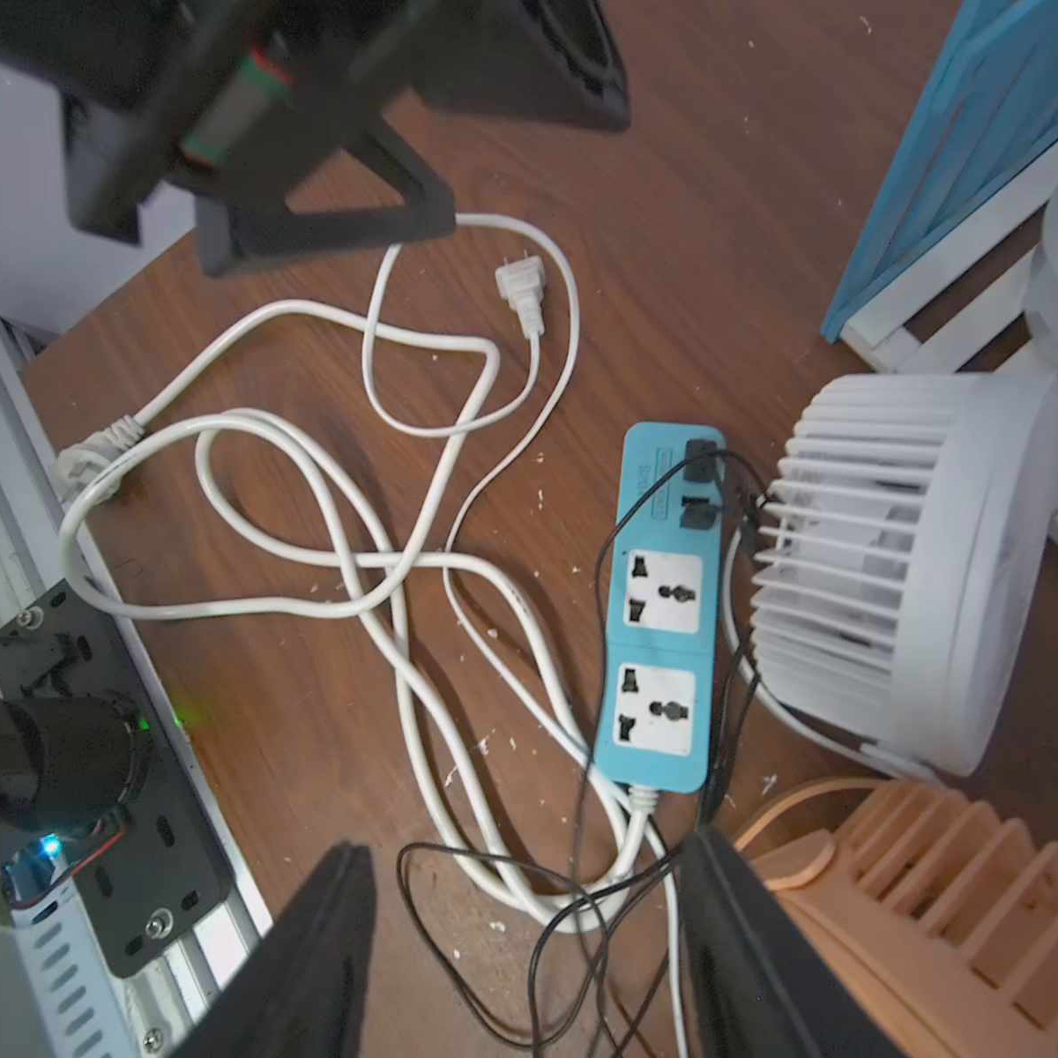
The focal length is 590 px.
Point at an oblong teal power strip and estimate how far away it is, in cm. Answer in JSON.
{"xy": [659, 646], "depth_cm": 26.4}
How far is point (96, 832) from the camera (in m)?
0.311
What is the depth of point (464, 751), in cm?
29.4
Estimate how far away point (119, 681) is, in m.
0.335
